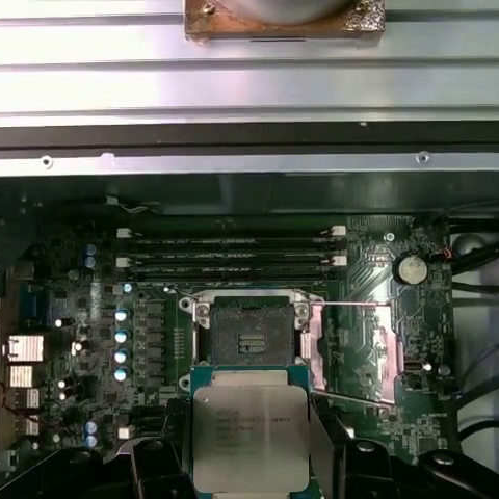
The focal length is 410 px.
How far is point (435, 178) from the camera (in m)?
0.186
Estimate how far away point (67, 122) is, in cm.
32.4
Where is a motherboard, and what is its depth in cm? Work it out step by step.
Location: (134, 300)
Edges: (27, 335), (453, 339)
Span in pixels = sqrt((453 - 27)^2 + (339 - 335)^2) = 426 px
True span ≈ 28.9 cm
Depth = focal length * true span / span in pixels = 410 * 28.9 / 426 = 27.8 cm
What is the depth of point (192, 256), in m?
0.296
